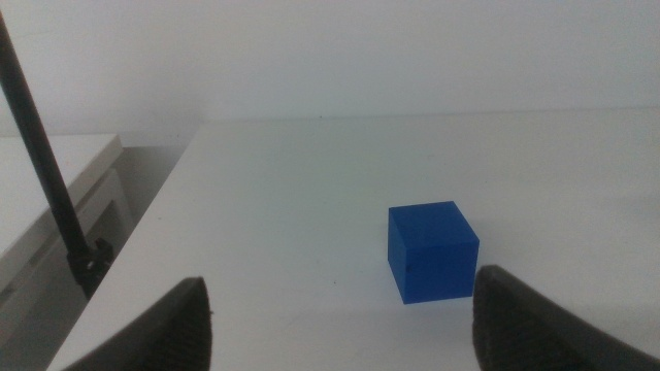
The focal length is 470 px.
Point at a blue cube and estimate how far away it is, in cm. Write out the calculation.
Pixel: (431, 237)
Endpoints: (428, 204), (438, 299)
Size in the image = sqrt((438 - 428)^2 + (299 - 204)^2) = 96 px
Physical size ≈ 6.8 cm
Distance from the camera = focal length * physical size / size in the image = 470 * 6.8 / 96 = 33.3 cm
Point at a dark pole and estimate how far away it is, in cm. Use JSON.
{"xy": [88, 267], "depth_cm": 48.1}
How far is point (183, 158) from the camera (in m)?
0.564
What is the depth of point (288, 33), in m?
0.589
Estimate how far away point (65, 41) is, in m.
0.602
